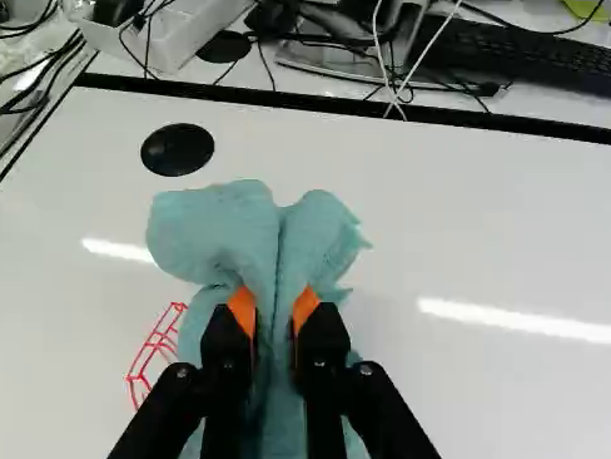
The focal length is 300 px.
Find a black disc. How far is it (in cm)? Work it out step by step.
Position in the image: (177, 151)
Opposite edges: (140, 149), (213, 149)
Size in the image = 213 − 140 = 73 px
Actual size ≈ 8.5 cm
Depth = focal length × actual size / size in the image = 300 × 8.5 / 73 = 34.9 cm
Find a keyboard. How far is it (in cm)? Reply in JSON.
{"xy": [564, 57], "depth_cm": 41.1}
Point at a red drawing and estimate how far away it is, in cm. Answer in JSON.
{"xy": [148, 359], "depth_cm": 24.0}
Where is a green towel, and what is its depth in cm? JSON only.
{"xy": [214, 233], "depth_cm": 16.0}
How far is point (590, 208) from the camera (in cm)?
32.8
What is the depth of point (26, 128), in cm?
42.4
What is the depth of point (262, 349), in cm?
14.0
